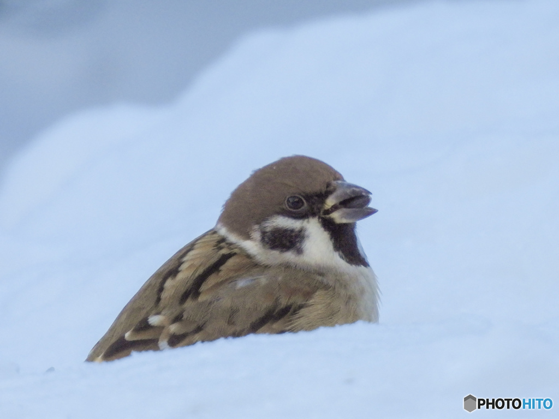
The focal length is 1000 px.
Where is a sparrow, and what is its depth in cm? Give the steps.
Pixel: (259, 267)
Opposite edges: (89, 354), (373, 209)
Apparent size = √((373 - 89)² + (354 - 209)²) = 319 px
True size ≈ 7.4 cm
Distance from the camera = focal length · true size / apparent size = 1000 · 7.4 / 319 = 23.2 cm
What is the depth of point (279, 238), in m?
0.23
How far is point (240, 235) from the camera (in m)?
0.24
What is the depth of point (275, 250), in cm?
23.3
